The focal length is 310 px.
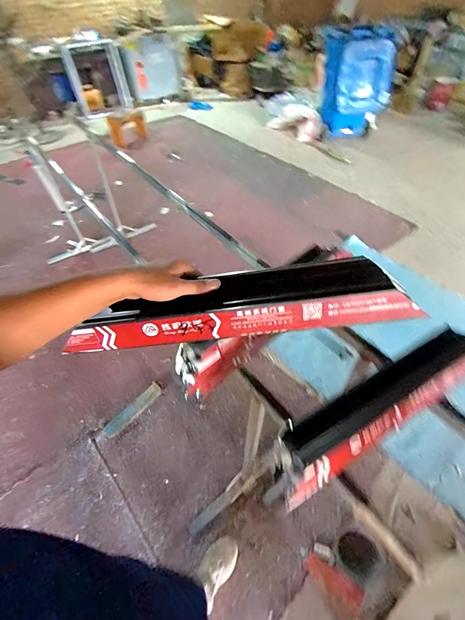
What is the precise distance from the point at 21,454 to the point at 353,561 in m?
1.615

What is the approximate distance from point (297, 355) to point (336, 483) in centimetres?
69.2

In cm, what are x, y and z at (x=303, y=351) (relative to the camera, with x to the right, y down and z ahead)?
(41.8, 24.6, 185.4)

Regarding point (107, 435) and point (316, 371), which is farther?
point (316, 371)

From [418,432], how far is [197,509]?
1.115 metres

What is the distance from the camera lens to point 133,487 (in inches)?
57.40

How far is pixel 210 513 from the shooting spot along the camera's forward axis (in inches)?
53.31

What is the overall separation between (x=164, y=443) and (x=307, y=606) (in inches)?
33.99

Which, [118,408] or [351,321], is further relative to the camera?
[118,408]

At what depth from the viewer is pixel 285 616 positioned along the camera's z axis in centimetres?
115.9

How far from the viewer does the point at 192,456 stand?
1.519 metres

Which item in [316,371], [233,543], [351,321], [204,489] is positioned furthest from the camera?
[316,371]

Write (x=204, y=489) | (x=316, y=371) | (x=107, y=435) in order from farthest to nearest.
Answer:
1. (x=316, y=371)
2. (x=107, y=435)
3. (x=204, y=489)

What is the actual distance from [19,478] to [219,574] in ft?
3.356

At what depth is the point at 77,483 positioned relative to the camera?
1471mm

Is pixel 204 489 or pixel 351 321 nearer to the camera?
pixel 351 321

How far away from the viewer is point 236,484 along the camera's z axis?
1.399 metres

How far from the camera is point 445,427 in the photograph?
148.4 cm

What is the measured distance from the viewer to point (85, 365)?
202.0 cm

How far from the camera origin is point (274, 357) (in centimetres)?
190.7

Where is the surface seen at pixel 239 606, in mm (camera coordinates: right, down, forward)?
(27, 1105, 1166)

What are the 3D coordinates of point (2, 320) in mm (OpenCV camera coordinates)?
(-285, 13, 388)

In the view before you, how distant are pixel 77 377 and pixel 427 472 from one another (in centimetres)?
199.5
